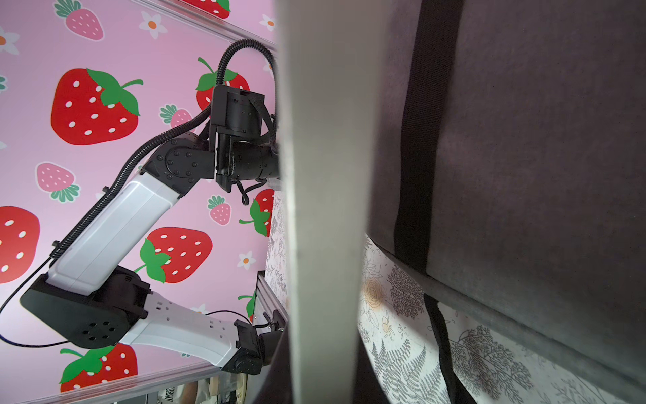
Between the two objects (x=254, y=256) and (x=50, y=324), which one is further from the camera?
(x=254, y=256)

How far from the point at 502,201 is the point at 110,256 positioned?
404 mm

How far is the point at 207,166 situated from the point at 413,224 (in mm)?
254

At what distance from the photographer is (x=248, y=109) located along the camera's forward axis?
289 millimetres

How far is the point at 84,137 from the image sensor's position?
0.577 metres

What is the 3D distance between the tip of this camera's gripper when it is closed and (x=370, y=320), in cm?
26.9

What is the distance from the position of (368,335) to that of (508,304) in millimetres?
249

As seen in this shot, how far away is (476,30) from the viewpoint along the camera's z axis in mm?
137

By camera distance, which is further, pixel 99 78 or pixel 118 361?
pixel 118 361

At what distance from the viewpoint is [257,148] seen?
32.5 centimetres

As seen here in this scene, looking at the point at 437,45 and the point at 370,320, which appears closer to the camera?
the point at 437,45

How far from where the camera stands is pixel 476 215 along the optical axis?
0.131 metres

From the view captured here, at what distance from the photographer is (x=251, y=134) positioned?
297 millimetres

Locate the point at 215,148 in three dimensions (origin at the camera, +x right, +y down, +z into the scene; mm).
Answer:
(-134, -59, 292)

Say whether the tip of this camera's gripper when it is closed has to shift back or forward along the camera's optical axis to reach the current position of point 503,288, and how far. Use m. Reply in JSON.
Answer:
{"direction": "forward", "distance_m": 0.025}

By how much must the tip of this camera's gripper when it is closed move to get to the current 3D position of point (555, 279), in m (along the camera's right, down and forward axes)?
(0.106, -0.017, 0.006)

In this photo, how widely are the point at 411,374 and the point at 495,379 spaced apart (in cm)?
19.1

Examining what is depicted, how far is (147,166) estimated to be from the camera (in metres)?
0.275

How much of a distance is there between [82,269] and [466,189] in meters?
0.413

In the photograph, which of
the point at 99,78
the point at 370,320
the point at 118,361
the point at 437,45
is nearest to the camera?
the point at 437,45

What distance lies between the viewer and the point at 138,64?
615 millimetres

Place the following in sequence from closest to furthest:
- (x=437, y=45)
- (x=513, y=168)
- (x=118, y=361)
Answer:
(x=513, y=168)
(x=437, y=45)
(x=118, y=361)

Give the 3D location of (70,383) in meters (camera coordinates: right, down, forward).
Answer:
(-0.673, 0.468, 0.612)

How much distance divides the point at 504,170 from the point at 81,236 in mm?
417

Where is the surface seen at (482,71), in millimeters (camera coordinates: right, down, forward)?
(96, -69, 132)

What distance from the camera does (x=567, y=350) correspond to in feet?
0.331

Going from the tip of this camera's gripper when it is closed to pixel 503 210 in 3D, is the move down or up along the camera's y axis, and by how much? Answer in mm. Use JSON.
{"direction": "up", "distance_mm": 45}
